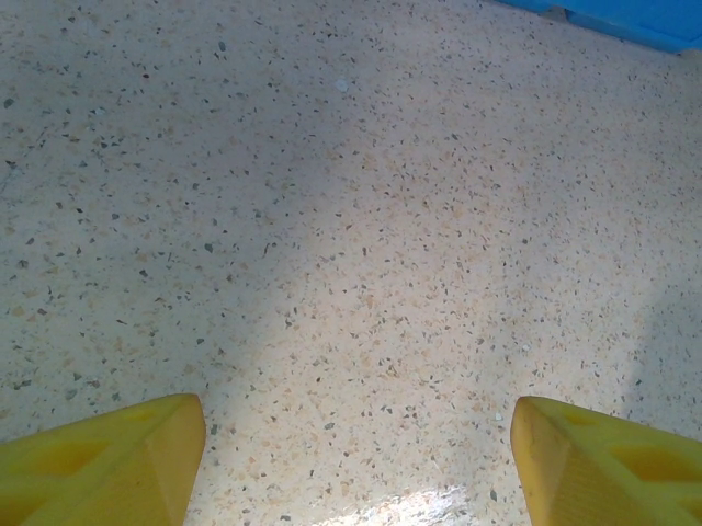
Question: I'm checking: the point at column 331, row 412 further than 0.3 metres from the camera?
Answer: Nope.

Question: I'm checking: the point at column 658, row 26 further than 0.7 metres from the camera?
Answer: Nope.

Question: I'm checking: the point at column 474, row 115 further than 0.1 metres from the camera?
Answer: Yep.

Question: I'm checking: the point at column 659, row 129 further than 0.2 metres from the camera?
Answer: Yep.

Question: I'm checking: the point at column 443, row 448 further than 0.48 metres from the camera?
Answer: Nope.

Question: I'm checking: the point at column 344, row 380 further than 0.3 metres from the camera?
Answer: Nope.

